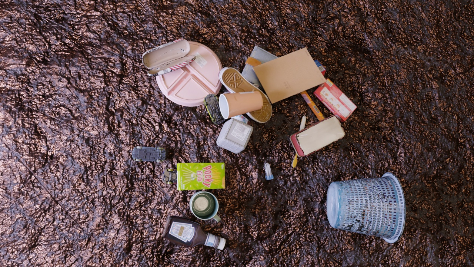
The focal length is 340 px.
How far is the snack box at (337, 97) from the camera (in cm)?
123.1
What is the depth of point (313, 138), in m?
1.113
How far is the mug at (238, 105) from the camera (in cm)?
106.3
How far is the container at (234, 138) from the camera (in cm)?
110.0
